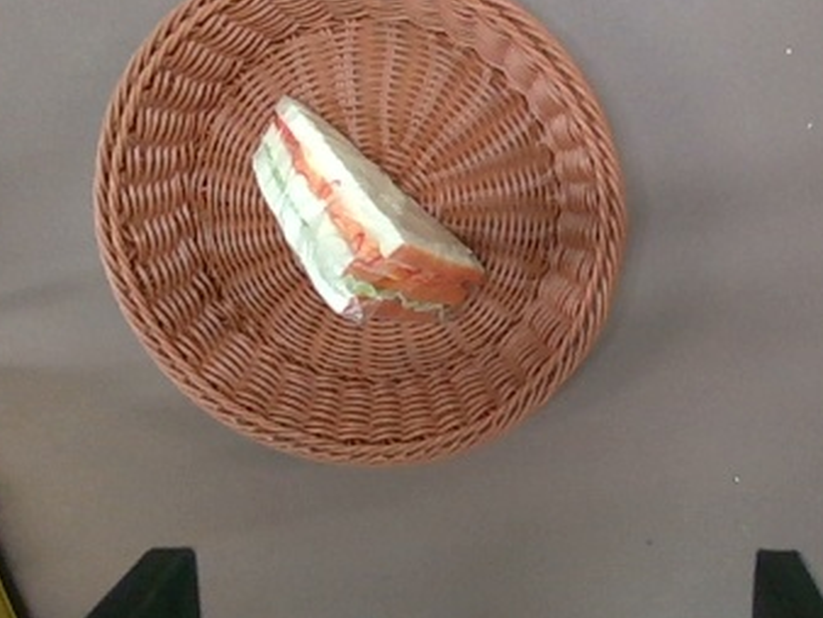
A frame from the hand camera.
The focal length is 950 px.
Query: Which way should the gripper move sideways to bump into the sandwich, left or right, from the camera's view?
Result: left
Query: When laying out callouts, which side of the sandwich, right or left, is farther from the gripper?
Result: left
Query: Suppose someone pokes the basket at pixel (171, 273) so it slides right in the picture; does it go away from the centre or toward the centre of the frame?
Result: toward the centre
